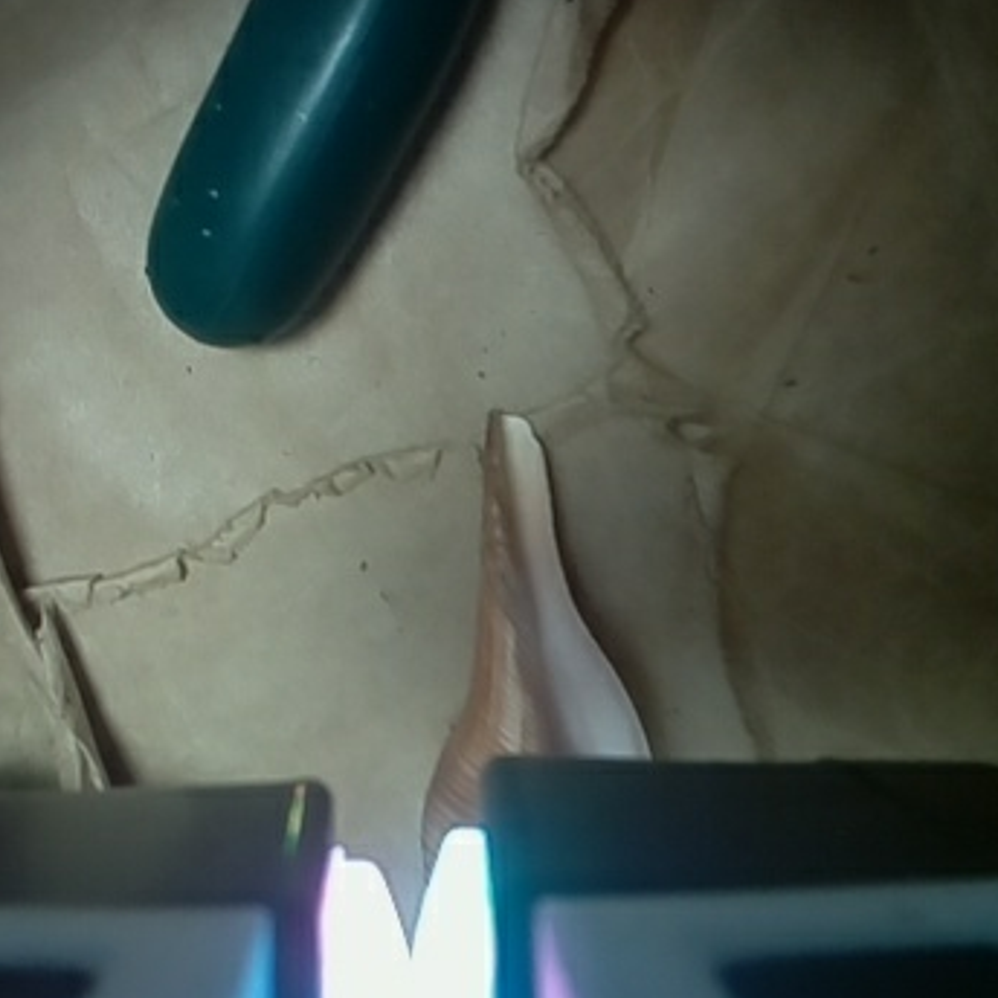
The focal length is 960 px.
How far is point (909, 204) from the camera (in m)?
0.123
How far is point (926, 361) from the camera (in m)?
0.129
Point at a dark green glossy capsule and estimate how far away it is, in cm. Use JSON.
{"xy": [361, 18], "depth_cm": 11.2}
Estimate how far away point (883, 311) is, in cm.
12.9
